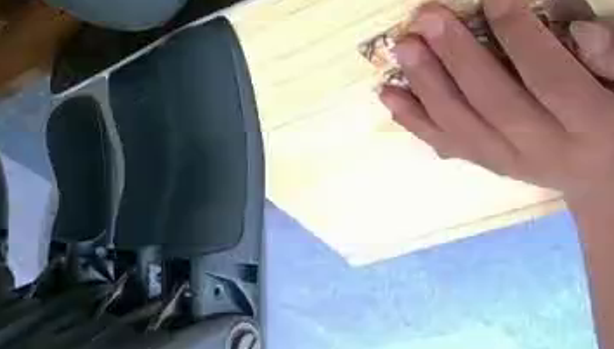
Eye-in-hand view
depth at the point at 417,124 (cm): 37.4
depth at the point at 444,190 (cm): 47.6
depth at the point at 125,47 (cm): 12.6
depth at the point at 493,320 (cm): 288.9
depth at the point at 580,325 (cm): 297.4
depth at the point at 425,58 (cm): 34.2
